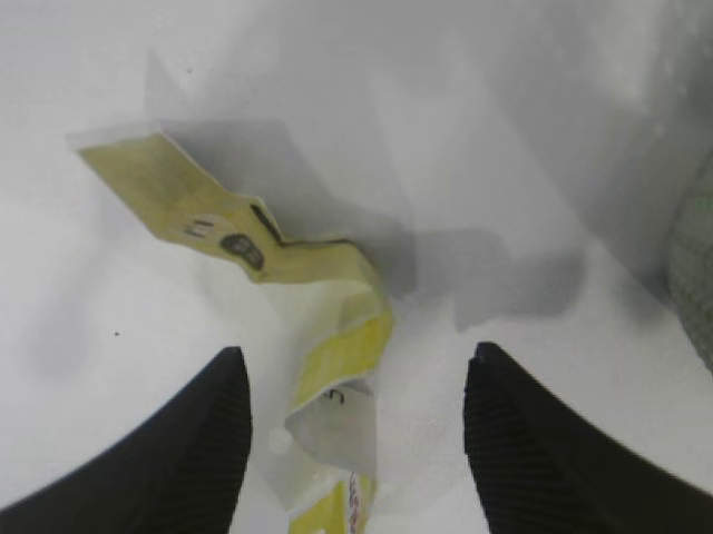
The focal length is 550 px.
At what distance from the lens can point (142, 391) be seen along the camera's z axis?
0.145 m

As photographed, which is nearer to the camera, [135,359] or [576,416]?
[576,416]

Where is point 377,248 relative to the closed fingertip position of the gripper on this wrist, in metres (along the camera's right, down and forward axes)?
(0.006, -0.025, 0.016)

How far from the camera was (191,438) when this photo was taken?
82 mm

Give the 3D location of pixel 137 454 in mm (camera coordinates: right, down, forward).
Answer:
(-31, 29, 77)

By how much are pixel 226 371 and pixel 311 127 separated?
6.1 cm

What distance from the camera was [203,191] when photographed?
124mm

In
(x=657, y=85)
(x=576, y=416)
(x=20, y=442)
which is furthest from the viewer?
(x=20, y=442)

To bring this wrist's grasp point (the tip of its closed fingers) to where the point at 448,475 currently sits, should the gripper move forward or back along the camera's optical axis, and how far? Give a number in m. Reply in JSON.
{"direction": "forward", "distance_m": 0.025}

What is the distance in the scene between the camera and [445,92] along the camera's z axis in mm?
129

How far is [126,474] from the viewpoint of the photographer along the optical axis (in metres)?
0.072

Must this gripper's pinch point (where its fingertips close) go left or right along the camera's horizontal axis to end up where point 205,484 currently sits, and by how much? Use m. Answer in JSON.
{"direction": "left", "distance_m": 0.024}

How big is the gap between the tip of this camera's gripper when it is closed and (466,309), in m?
0.035

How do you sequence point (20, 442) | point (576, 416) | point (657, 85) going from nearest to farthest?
point (576, 416) < point (657, 85) < point (20, 442)

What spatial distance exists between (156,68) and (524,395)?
0.108 metres

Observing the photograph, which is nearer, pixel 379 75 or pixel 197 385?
pixel 197 385

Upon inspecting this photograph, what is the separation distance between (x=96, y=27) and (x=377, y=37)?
0.216ft

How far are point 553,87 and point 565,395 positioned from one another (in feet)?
0.253

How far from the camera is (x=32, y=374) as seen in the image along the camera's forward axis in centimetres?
14.5

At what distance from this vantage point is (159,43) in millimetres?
130

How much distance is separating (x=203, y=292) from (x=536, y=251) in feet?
0.277

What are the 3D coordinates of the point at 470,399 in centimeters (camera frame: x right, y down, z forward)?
(2.3, 3.2, 11.3)

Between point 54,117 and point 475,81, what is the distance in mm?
101

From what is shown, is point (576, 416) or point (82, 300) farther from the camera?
point (82, 300)

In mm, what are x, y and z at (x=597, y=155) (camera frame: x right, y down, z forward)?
(57, -21, 130)

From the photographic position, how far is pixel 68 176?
13.6cm

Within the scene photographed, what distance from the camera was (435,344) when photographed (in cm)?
14.0
